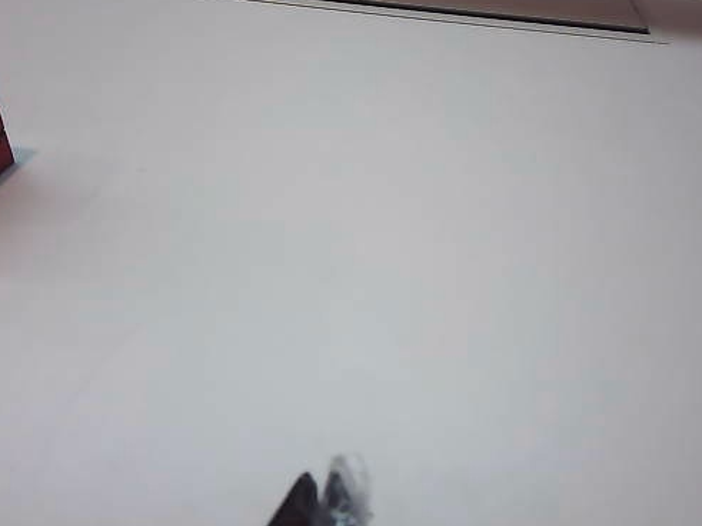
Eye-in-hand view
The z-distance from the camera to the spot at column 40, row 472 is 22.1 cm.
The z-distance from the camera to the spot at column 422, row 416 is 24.1 cm.
The z-distance from the camera to the spot at column 63, row 403 is 24.1 cm.
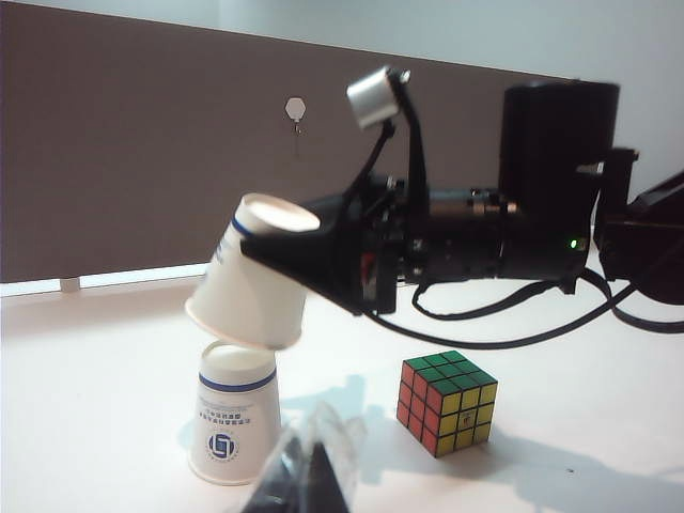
The z-distance from the camera to the spot at column 61, row 285 is 63.5 cm.
The z-distance from the camera to the spot at column 51, row 366 is 47.0 cm.
The z-distance from the camera to the spot at column 459, row 185 is 92.6 cm.
